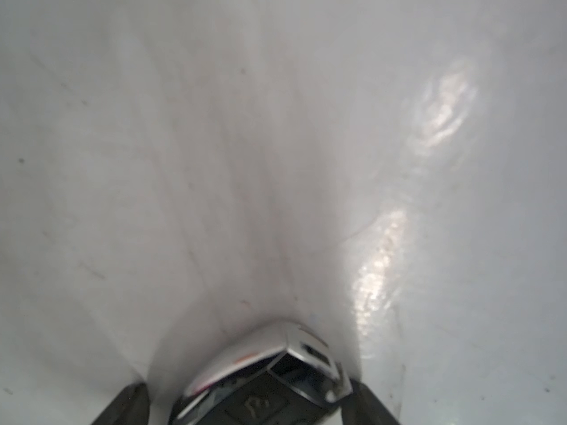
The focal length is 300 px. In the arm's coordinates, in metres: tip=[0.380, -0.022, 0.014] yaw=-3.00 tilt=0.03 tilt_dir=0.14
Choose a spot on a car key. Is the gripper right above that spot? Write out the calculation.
Car key: at (256, 404)
Going straight down, the gripper lands at: (250, 397)
Offset right in the image: about 0.002 m
Offset up in the image: about 0.018 m (as if seen from straight overhead; perspective puts the point's pixel below the landing spot)
Image right, in the arm's axes = (cos(yaw), sin(yaw)) = (cos(-3.00), sin(-3.00)) = (-0.990, -0.141)
Image up, in the arm's axes = (-sin(yaw), cos(yaw)) = (0.141, -0.990)
Move = offset right * image right + offset up * image up = 0.002 * (-0.990, -0.141) + 0.018 * (0.141, -0.990) = (0.001, -0.018) m
Target = tip + move = (0.380, -0.022) + (0.001, -0.018) = (0.381, -0.040) m
Length of the move = sqrt(0.001^2 + (-0.018)^2) = 0.018 m
Lined up (within 0.02 m)? 0.018 < 0.02, so yes
